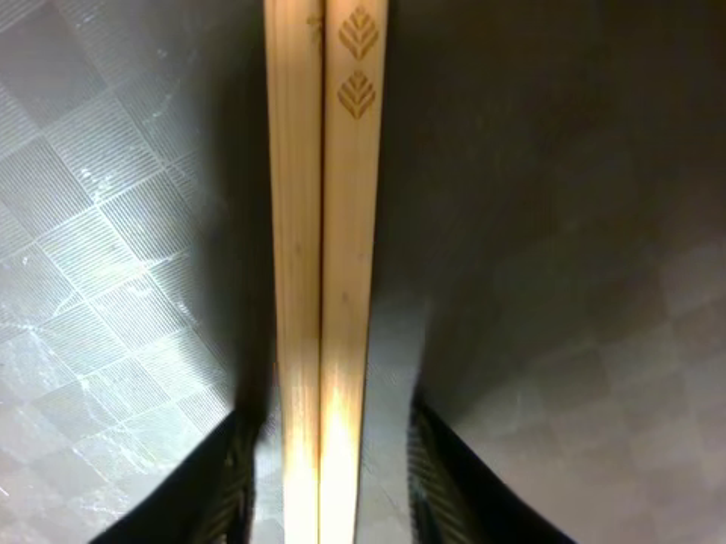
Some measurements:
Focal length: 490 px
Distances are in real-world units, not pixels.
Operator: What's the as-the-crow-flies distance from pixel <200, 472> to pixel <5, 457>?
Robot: about 5.8 cm
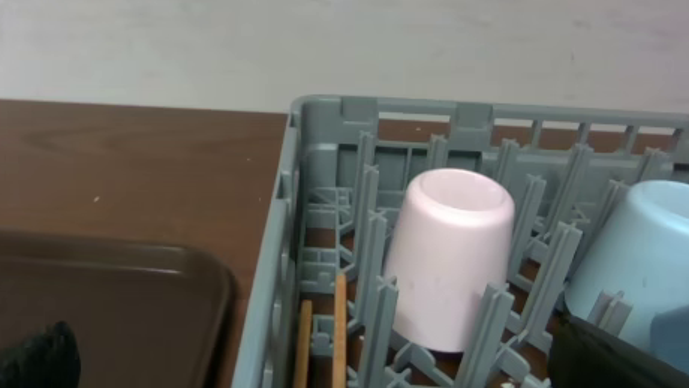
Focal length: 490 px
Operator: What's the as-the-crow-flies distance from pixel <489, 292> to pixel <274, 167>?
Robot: about 30.3 cm
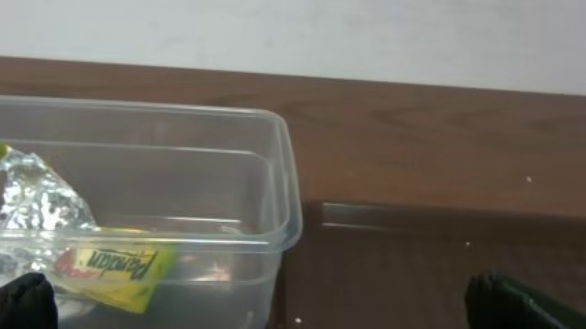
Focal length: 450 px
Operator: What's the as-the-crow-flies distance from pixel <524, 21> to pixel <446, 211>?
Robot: about 34.8 cm
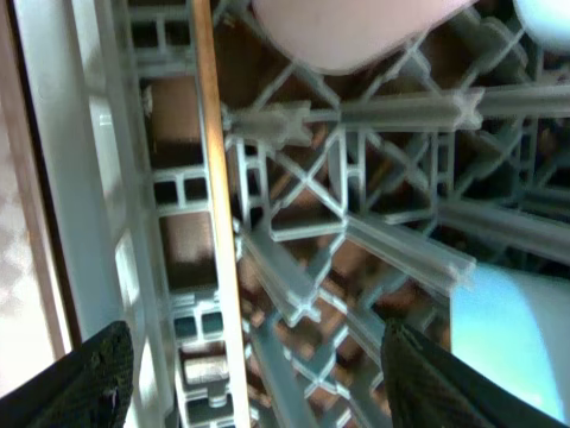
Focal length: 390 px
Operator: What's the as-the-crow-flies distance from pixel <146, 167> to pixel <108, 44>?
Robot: about 6.2 cm
